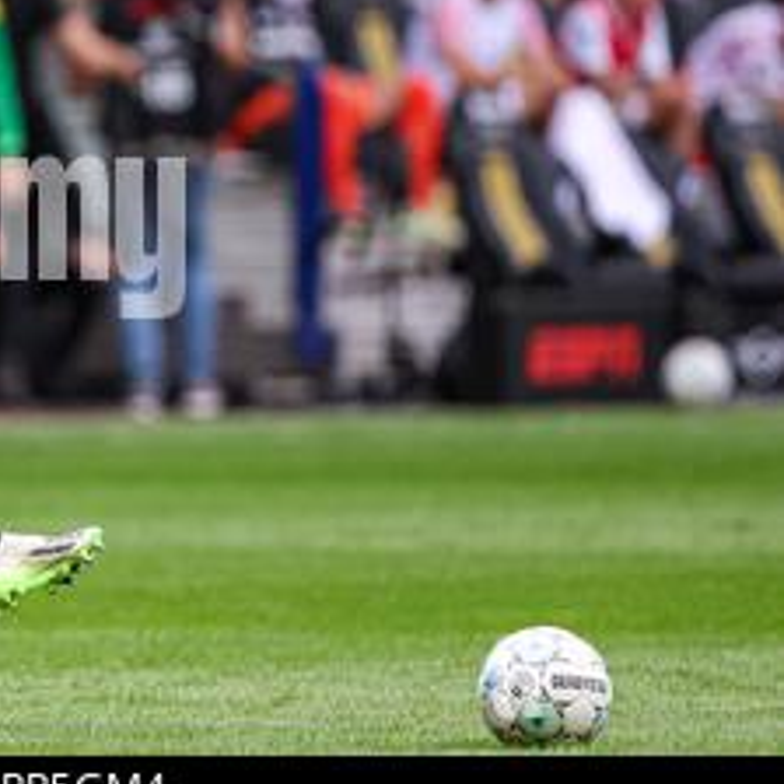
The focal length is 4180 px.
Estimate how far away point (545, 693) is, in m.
9.36
